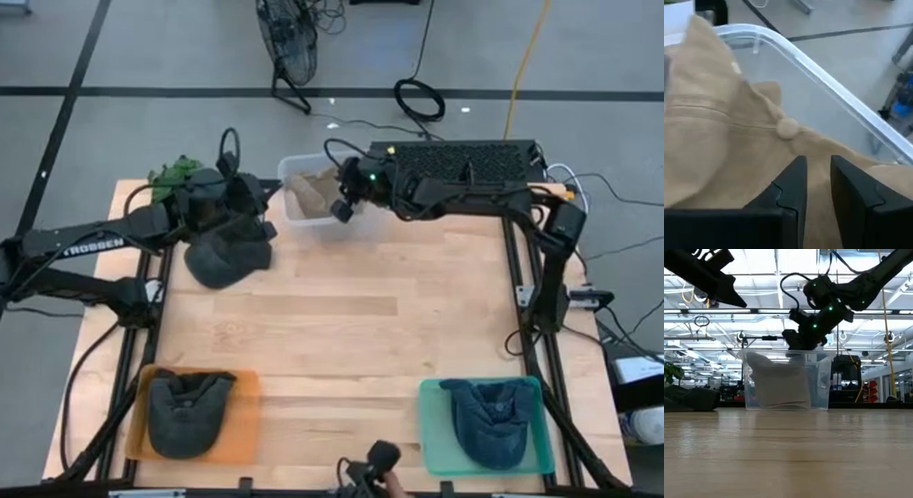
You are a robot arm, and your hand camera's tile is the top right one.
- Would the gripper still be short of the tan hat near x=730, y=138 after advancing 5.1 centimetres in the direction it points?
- no
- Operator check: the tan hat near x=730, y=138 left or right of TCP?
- left
